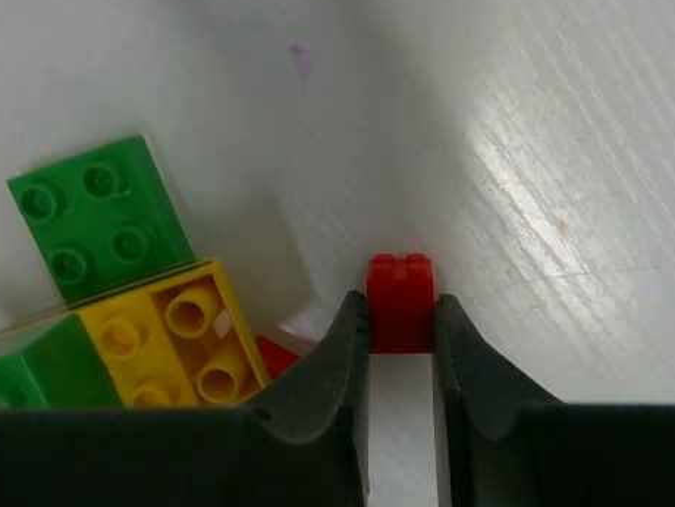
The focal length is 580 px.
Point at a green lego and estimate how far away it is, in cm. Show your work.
Pixel: (88, 215)
Endpoints: (38, 247), (165, 194)
Span in pixels = √((165 − 38)² + (247 − 194)²) = 138 px
True span ≈ 3.2 cm
Distance from the camera = focal length × true span / span in pixels = 580 × 3.2 / 138 = 13.4 cm
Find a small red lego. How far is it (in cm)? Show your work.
Pixel: (401, 285)
Endpoints: (400, 256), (400, 353)
Span in pixels = 353 − 256 = 97 px
True span ≈ 2.4 cm
Distance from the camera = focal length × true span / span in pixels = 580 × 2.4 / 97 = 14.4 cm
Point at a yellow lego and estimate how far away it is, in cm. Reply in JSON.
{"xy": [176, 332], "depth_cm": 11.9}
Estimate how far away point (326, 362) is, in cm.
9.7
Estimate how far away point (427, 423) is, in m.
0.159
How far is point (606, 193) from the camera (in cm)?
14.6
